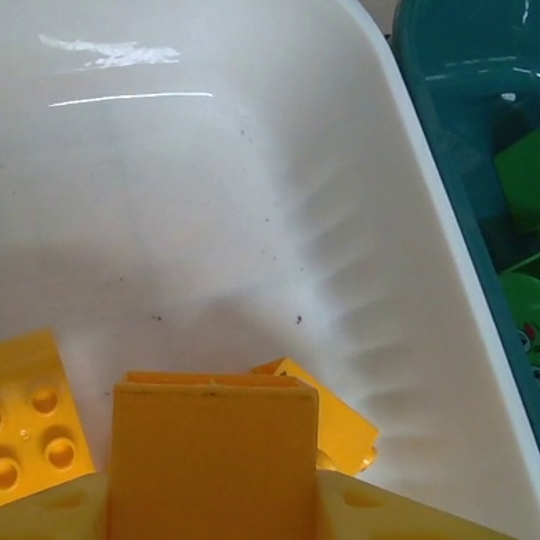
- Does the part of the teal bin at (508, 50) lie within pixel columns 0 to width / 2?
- no
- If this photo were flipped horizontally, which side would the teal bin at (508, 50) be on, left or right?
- left
